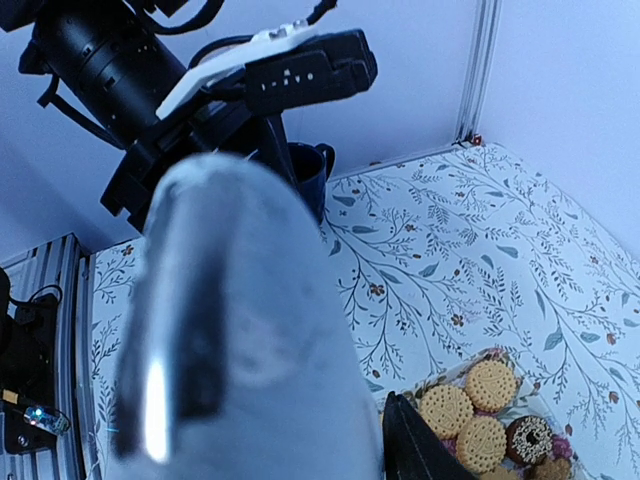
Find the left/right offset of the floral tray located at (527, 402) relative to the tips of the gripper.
18.4 centimeters to the right
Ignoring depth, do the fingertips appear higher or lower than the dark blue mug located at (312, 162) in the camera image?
Lower
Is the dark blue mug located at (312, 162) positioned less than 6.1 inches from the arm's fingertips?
No
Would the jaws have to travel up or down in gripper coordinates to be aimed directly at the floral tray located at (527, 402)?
Down
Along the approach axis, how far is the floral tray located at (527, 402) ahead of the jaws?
9.3 centimeters
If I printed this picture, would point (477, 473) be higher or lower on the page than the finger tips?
Lower
